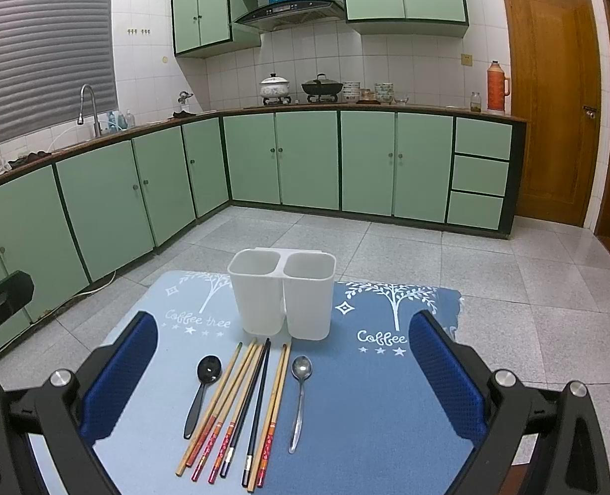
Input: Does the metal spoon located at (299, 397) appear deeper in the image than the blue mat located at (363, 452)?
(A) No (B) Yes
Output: B
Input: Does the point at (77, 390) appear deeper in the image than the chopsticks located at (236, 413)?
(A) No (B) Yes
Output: A
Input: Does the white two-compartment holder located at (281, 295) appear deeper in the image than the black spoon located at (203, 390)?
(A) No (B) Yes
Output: B
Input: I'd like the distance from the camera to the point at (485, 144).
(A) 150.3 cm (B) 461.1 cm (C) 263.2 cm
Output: A
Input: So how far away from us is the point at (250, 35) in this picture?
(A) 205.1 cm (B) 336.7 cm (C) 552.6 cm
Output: A
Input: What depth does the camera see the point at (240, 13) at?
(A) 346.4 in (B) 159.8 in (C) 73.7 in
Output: C
